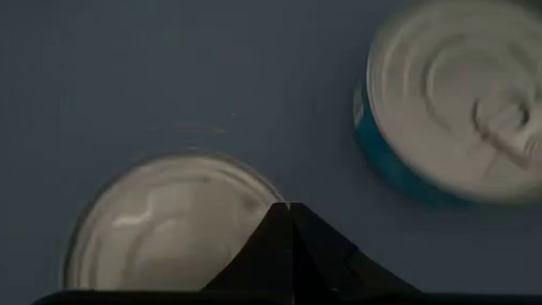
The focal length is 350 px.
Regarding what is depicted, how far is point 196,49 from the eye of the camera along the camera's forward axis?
0.17 meters

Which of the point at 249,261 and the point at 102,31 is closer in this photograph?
the point at 249,261

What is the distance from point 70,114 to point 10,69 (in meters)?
0.04

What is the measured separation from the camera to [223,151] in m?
0.16

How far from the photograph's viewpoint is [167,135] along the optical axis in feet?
0.54

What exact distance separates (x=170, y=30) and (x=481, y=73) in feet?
0.47

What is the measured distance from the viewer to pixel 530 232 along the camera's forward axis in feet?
0.49

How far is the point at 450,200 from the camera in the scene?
0.14 meters

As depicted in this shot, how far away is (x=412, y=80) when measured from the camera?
0.14 metres

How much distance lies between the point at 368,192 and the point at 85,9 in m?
0.17

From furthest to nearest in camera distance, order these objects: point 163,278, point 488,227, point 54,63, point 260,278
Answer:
1. point 54,63
2. point 488,227
3. point 163,278
4. point 260,278

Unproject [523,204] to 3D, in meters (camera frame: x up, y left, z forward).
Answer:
(-0.022, -0.107, 0.153)

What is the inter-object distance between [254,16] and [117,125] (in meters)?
0.09

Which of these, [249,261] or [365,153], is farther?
[365,153]

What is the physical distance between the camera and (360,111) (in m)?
0.15

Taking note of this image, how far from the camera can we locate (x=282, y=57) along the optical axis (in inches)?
6.78

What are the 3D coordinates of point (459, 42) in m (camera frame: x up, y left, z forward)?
(0.043, -0.073, 0.139)
